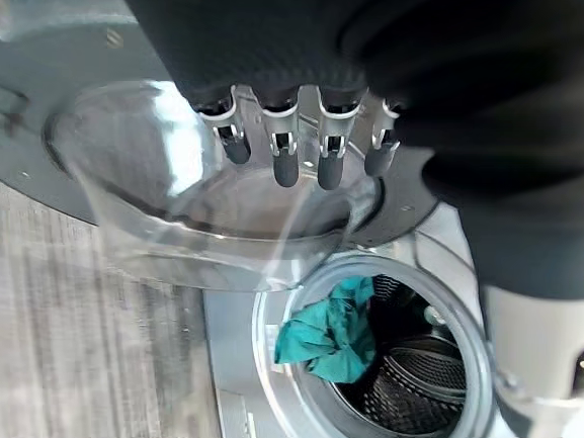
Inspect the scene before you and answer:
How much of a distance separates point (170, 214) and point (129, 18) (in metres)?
0.142

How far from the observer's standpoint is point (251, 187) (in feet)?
0.870

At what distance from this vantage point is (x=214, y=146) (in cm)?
23.7

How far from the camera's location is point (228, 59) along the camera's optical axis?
7.3cm

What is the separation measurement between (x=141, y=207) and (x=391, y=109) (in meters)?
0.226

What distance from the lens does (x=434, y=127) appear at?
6.2cm

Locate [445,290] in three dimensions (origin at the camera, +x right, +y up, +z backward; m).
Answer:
(0.207, -0.097, -0.409)

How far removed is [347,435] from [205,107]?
575 millimetres

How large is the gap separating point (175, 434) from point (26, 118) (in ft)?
2.143

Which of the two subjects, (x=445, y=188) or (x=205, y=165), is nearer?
(x=445, y=188)

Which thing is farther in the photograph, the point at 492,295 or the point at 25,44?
the point at 25,44

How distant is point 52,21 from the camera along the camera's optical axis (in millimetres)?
166

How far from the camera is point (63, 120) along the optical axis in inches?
8.65

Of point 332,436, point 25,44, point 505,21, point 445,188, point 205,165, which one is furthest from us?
point 332,436

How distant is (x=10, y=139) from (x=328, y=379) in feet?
1.740

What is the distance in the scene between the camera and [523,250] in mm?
67

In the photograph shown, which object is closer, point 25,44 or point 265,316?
point 25,44

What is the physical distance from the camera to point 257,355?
57.4cm

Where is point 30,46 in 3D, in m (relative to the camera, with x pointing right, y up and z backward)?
(-0.136, 0.090, -0.178)

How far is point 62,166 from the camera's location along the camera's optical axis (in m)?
0.252

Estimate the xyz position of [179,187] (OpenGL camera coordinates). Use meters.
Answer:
(-0.088, 0.024, -0.256)

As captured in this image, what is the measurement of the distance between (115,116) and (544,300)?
0.800ft

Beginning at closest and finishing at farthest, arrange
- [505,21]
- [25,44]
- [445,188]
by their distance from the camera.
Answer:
[505,21], [445,188], [25,44]
